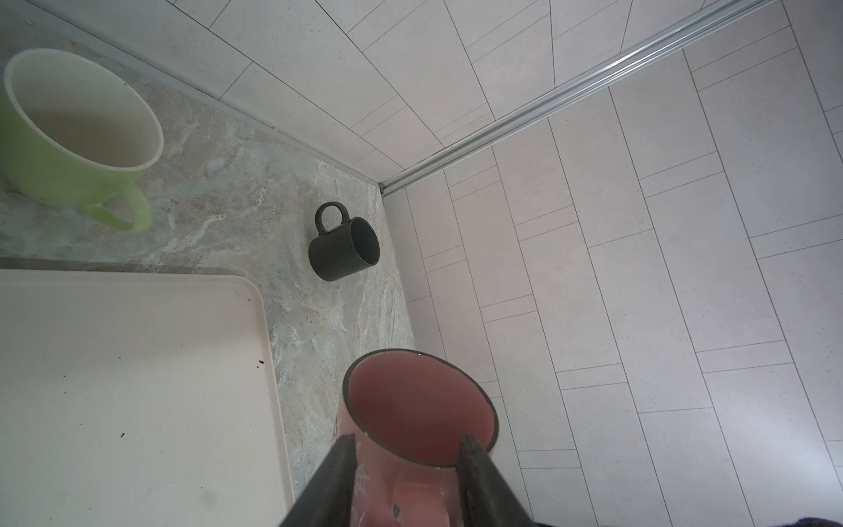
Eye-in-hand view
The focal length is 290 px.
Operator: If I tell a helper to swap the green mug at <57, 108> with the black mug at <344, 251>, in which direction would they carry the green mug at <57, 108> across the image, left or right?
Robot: right
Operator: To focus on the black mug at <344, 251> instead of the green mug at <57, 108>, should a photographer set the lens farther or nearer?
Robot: farther
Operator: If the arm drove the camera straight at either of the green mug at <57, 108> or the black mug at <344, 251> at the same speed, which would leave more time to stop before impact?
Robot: the black mug
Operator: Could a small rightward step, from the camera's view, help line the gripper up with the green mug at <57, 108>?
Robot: no
